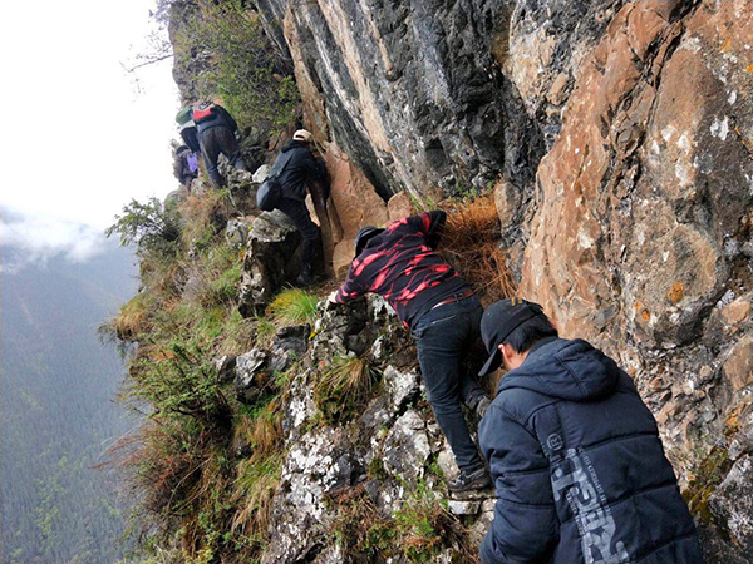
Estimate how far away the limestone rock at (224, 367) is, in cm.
530.9
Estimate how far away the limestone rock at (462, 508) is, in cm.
285.4
